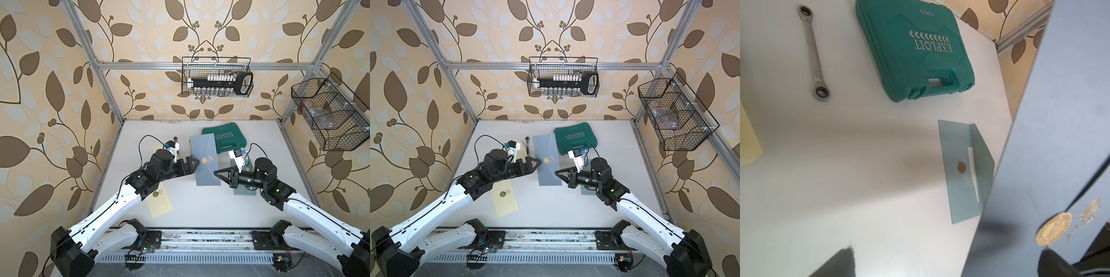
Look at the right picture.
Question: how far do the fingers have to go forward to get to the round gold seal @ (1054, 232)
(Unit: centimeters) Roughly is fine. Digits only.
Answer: 2

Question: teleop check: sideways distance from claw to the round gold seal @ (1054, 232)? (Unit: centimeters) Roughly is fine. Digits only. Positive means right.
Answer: 6

